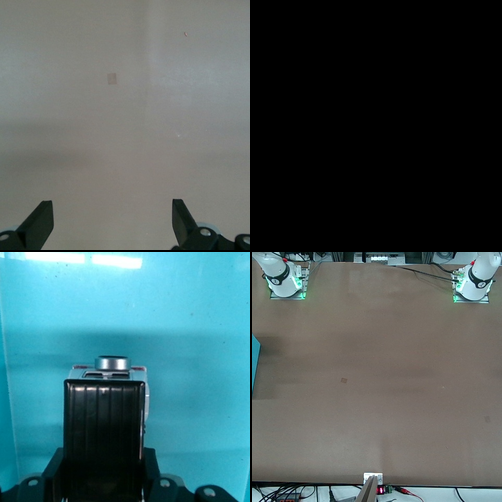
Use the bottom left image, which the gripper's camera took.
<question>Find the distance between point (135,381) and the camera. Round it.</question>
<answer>13 centimeters</answer>
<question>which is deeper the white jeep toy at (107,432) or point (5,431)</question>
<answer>Point (5,431)</answer>
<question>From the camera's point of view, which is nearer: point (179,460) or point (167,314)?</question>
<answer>Point (167,314)</answer>
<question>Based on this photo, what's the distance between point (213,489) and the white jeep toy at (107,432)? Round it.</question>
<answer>6 centimeters</answer>
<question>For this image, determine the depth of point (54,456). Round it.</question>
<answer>14 centimeters</answer>
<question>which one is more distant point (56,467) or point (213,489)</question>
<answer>Point (56,467)</answer>
